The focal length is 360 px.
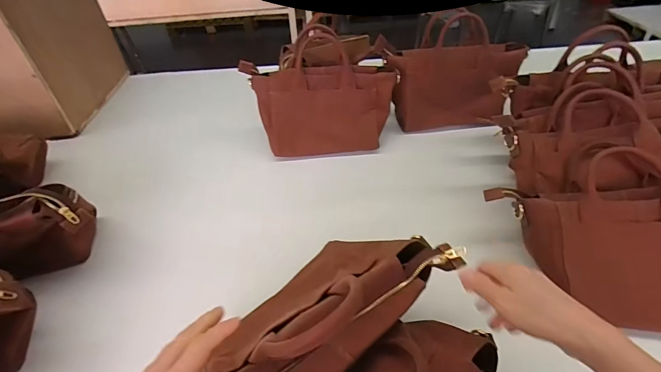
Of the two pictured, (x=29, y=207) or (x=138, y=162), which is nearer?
(x=29, y=207)

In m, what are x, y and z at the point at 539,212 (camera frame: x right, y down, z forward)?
(0.299, 0.037, 0.520)

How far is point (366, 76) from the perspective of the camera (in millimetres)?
788

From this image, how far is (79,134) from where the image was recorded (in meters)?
0.971

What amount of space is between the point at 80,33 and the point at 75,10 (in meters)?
0.063

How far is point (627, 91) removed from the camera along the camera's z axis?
661mm

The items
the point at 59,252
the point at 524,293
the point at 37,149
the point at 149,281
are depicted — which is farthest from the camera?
the point at 37,149

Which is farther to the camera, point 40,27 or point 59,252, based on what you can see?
point 40,27

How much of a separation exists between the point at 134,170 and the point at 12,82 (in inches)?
18.93

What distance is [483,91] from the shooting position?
0.824 meters

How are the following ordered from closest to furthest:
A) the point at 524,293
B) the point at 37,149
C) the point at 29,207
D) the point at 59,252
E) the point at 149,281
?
the point at 524,293 < the point at 29,207 < the point at 59,252 < the point at 149,281 < the point at 37,149

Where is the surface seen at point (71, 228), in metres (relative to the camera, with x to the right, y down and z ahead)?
(-0.386, 0.063, 0.543)

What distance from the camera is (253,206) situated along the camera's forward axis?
0.950m

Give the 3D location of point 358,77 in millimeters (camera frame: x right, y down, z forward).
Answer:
(62, -235, 791)

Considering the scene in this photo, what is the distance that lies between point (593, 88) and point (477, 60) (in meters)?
0.224

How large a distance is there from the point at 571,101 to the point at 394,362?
1.780ft

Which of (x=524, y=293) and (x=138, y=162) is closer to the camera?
(x=524, y=293)

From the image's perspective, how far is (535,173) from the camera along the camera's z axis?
0.613 metres

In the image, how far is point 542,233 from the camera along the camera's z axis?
1.689ft

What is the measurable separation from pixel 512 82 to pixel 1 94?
1264 millimetres

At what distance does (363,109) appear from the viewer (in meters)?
0.805

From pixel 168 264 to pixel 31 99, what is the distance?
2.211 feet

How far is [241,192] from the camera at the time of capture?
3.130 ft
